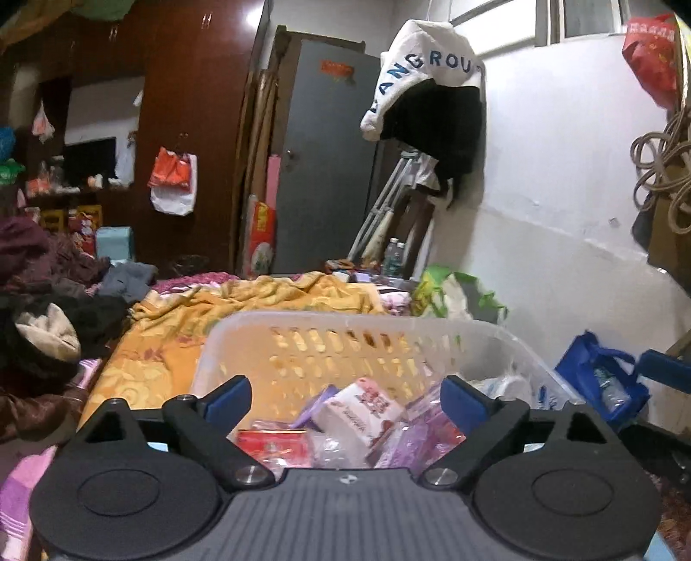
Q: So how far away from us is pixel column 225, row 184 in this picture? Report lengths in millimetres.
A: Roughly 2009 millimetres.
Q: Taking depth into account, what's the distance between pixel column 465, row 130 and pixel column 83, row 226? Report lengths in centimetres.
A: Roughly 248.7 centimetres.
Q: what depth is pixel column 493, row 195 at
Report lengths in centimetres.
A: The camera is 108.1 centimetres from pixel column 493, row 195.
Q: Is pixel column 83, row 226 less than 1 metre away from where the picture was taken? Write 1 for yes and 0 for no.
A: 0
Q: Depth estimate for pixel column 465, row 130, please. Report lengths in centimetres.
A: 107.6 centimetres or so.
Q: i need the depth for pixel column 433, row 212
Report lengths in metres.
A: It's roughly 1.508 metres from the lens.
